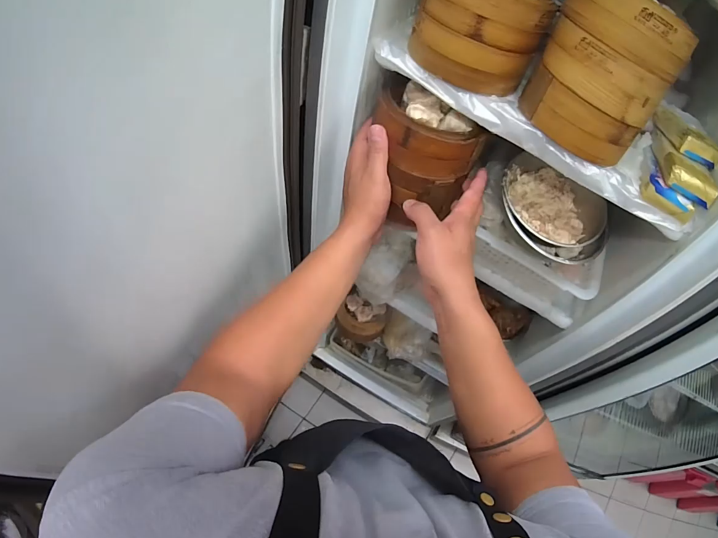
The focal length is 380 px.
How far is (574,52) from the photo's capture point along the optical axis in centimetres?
26.9

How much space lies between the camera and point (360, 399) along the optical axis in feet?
4.51

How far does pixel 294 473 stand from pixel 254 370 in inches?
5.38

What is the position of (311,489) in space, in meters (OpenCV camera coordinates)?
(-0.038, 0.166, 0.248)

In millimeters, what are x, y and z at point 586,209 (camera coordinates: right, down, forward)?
(320, -77, 461)

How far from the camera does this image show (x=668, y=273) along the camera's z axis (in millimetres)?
340

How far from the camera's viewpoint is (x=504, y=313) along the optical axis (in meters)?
0.73

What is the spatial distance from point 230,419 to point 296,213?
0.39 m

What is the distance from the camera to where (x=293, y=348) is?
40.9cm

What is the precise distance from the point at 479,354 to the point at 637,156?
0.985 feet

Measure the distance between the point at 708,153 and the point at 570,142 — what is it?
18.2 cm

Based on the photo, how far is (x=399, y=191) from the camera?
0.48 metres

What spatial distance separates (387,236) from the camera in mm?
677

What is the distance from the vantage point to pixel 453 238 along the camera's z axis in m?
0.38

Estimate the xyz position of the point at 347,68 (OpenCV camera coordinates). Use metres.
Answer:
(-0.017, -0.231, 0.396)

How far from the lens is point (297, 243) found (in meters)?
0.68

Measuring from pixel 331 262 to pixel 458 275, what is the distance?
0.472ft
